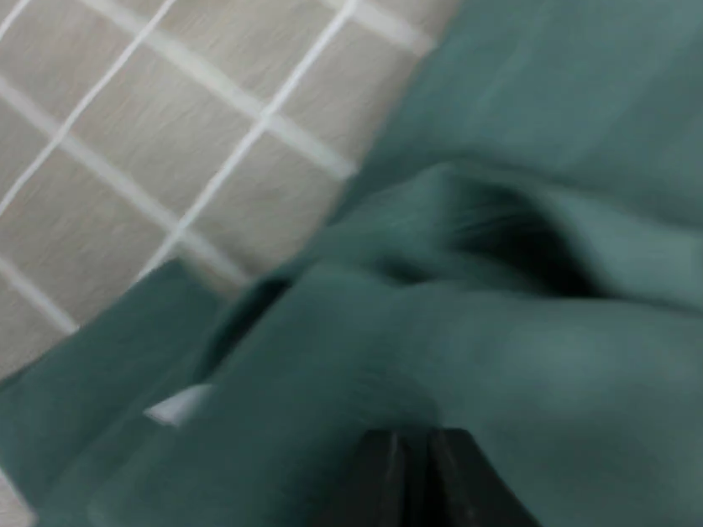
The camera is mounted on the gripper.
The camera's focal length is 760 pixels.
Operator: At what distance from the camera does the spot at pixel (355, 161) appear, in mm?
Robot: I'd say 235 millimetres.
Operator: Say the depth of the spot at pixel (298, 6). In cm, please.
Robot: I'd say 26.4 centimetres.
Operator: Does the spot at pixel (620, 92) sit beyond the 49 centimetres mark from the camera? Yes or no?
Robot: no
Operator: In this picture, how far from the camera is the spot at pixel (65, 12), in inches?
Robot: Its depth is about 12.0 inches.
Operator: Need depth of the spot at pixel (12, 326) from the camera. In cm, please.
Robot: Somewhere near 26.3 centimetres.
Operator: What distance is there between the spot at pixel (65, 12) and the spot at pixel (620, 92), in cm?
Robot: 21.3 centimetres or so.
